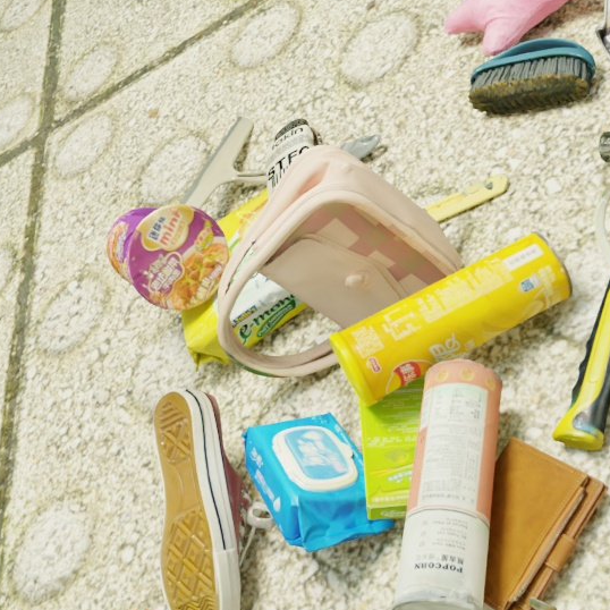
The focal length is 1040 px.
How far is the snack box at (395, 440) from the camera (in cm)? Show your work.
Edges: (393, 392), (377, 519)
Physical size across the line of sight ≈ 11.5 cm
Size in the image = √((393 − 377)² + (519 − 392)²) = 128 px
Distance = focal length × physical size ÷ size in the image = 1040 × 11.5 ÷ 128 = 93.4 cm
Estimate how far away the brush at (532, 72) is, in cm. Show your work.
Edges: (470, 84), (595, 66)
Physical size across the line of sight ≈ 13.4 cm
Size in the image = √((595 − 470)² + (84 − 66)²) = 126 px
Distance = focal length × physical size ÷ size in the image = 1040 × 13.4 ÷ 126 = 110.6 cm
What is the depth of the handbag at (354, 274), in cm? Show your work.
Edges: (222, 348), (413, 200)
Physical size across the line of sight ≈ 23.3 cm
Size in the image = √((413 − 222)² + (348 − 200)²) = 242 px
Distance = focal length × physical size ÷ size in the image = 1040 × 23.3 ÷ 242 = 100.1 cm
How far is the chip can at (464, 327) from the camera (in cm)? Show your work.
Edges: (345, 375), (561, 263)
Physical size across the line of sight ≈ 21.7 cm
Size in the image = √((561 − 345)² + (375 − 263)²) = 243 px
Distance = focal length × physical size ÷ size in the image = 1040 × 21.7 ÷ 243 = 92.9 cm
